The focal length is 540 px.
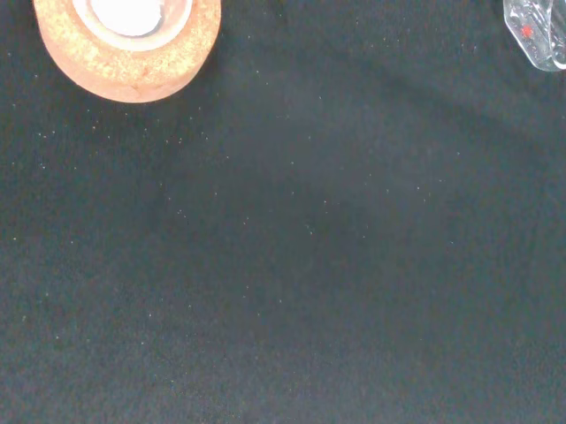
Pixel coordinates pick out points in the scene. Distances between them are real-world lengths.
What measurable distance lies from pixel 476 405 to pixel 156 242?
206mm

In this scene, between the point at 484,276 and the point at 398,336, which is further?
the point at 484,276

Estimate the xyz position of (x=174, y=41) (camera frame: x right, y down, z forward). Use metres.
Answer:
(-0.049, -0.076, 0.240)

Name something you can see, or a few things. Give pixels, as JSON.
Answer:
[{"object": "cork ring", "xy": [133, 62]}]

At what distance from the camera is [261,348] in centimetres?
27.2

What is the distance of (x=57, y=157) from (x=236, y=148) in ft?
0.275

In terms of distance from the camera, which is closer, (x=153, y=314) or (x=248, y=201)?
(x=153, y=314)

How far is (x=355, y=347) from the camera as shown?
0.291 meters

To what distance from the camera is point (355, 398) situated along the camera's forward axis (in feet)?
0.946

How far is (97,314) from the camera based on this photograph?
0.246 meters

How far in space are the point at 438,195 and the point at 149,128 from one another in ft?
0.551

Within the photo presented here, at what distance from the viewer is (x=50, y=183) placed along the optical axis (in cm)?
24.3

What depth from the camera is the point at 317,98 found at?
29.4cm

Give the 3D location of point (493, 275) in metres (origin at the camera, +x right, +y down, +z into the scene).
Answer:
(0.125, 0.038, 0.328)

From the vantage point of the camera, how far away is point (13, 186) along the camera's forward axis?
0.238m

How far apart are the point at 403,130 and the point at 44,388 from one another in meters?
0.226

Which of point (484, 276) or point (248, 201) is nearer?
point (248, 201)

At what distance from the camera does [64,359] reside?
0.240m
